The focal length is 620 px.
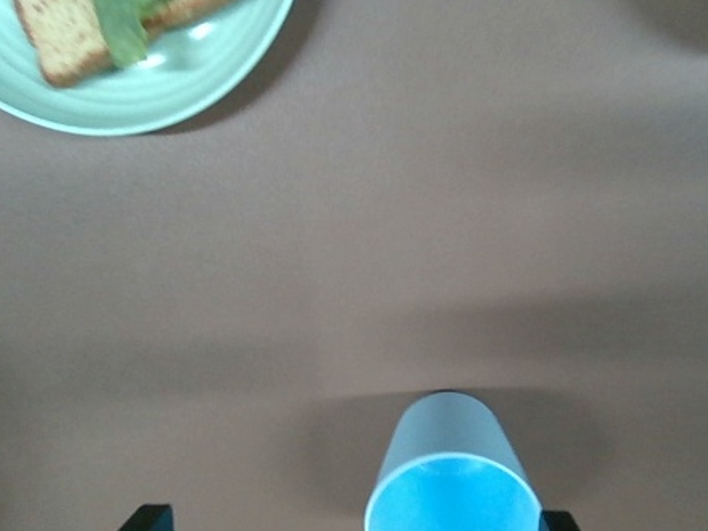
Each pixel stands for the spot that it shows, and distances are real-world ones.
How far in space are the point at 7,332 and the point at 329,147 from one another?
0.210 m

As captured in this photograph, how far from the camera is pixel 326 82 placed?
300 millimetres

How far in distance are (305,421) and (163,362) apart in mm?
85

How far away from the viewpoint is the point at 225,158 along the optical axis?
315mm

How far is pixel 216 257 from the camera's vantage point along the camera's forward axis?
0.328 m

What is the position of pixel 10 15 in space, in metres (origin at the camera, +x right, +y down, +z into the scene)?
(-0.155, -0.113, 0.298)

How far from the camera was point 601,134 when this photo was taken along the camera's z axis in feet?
0.949

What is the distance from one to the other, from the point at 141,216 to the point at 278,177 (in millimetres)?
75

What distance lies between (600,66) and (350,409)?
21.4cm

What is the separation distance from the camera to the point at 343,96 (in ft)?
0.985

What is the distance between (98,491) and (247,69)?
26.5cm

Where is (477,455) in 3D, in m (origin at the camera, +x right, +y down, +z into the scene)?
(0.051, 0.079, 0.248)

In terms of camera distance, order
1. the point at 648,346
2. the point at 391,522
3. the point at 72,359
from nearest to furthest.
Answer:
the point at 391,522 < the point at 648,346 < the point at 72,359

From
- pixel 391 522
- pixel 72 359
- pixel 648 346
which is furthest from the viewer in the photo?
pixel 72 359

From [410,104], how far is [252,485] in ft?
0.759

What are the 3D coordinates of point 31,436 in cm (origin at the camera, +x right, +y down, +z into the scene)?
(-19.0, 10.1, 36.9)

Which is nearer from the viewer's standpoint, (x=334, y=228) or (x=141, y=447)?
(x=334, y=228)

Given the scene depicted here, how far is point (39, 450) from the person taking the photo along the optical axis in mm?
371

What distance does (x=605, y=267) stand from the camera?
30.3cm

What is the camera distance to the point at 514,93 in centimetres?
29.0

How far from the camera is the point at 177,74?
0.300m

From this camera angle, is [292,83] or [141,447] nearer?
[292,83]

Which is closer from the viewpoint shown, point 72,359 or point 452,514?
point 452,514
